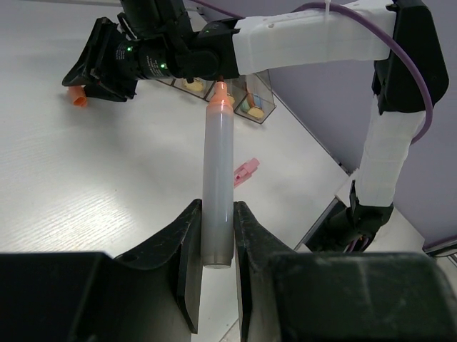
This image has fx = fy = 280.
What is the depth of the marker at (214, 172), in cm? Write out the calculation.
Physical span ~ 1.4 cm
Opposite edges: (203, 172), (233, 172)
Apparent span = 233 - 203 = 30 px
Depth = focal length * physical span / apparent span = 280 * 1.4 / 30 = 13.1 cm
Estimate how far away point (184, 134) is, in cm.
54.5
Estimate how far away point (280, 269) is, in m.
0.03
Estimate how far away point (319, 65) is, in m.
0.77
